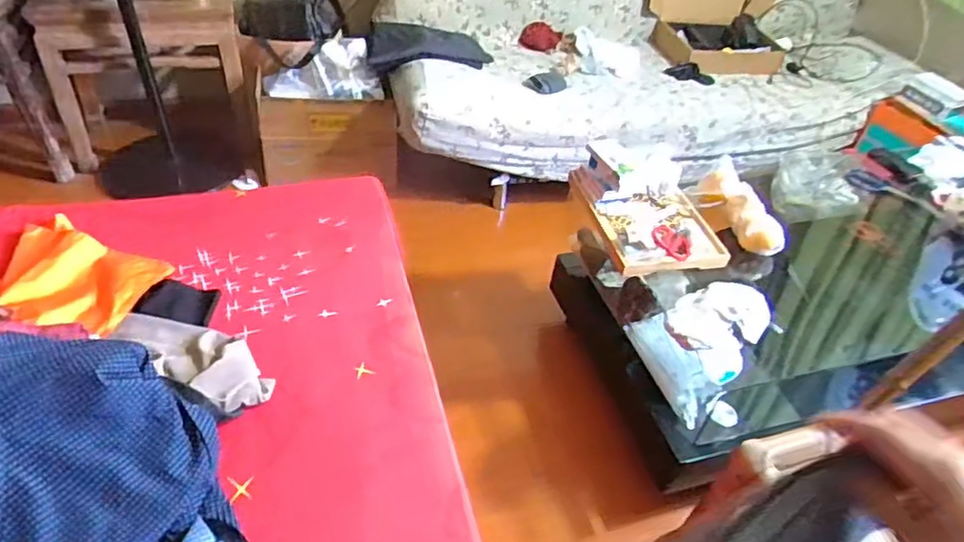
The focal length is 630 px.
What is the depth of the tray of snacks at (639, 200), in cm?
129.1
